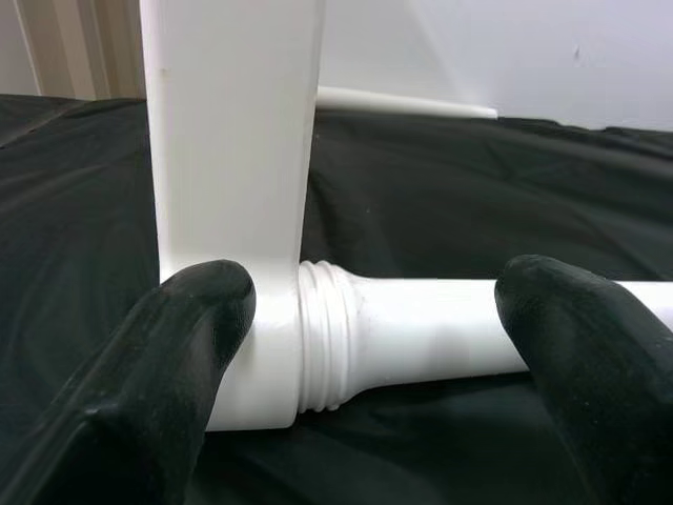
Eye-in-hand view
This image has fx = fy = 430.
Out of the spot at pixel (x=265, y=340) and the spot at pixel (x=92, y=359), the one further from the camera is the spot at pixel (x=265, y=340).
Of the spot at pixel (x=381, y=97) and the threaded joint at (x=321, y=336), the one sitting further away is the spot at pixel (x=381, y=97).
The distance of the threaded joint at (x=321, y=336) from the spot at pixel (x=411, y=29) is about 23.9 in.
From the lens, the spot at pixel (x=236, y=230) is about 4.4 in away.
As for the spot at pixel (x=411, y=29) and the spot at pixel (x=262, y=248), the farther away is the spot at pixel (x=411, y=29).
